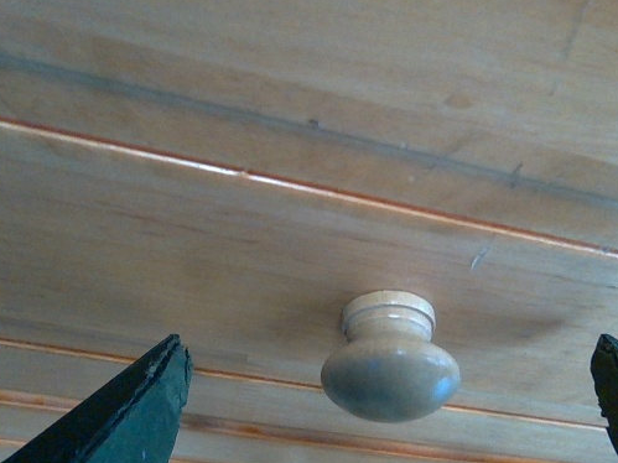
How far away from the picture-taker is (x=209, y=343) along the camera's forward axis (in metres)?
0.12

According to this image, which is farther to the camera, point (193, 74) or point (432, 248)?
point (432, 248)

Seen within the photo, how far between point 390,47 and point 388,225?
0.03m

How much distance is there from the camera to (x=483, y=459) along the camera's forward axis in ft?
0.54

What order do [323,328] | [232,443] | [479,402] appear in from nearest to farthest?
[323,328] → [479,402] → [232,443]

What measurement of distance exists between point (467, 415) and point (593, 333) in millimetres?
49

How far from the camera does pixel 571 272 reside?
8.6 cm

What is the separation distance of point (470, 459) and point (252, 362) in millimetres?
96

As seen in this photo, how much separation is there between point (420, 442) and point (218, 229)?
0.365 feet

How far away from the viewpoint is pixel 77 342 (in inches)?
4.69

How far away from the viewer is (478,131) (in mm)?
66

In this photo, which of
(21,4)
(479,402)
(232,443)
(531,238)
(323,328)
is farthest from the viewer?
(232,443)

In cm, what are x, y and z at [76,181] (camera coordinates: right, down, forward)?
(-3.6, -0.8, 7.9)

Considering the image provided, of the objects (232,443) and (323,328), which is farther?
(232,443)

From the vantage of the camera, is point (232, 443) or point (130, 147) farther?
point (232, 443)

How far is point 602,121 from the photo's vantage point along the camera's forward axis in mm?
63

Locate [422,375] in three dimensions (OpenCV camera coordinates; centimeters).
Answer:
(2.0, 2.5, 8.4)

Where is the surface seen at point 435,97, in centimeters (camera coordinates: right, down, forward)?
(1.6, -1.7, 6.3)

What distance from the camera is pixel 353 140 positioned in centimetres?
6.9

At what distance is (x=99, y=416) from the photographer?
0.07 m

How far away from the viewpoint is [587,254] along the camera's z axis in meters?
0.08

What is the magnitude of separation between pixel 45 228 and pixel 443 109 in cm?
7.0
